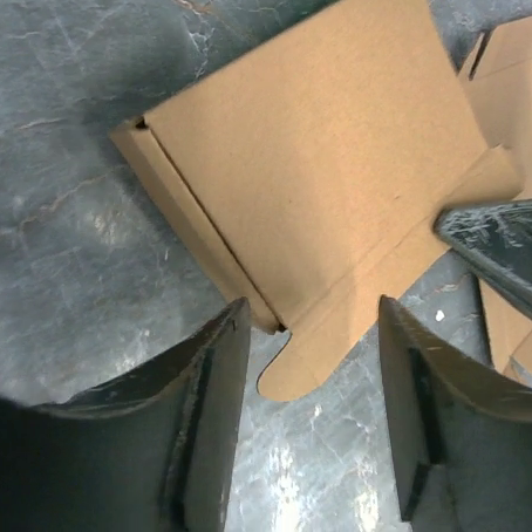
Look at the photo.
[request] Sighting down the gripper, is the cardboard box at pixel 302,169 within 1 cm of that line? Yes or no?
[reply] No.
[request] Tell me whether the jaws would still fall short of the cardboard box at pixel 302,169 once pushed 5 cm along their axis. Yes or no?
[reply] No.
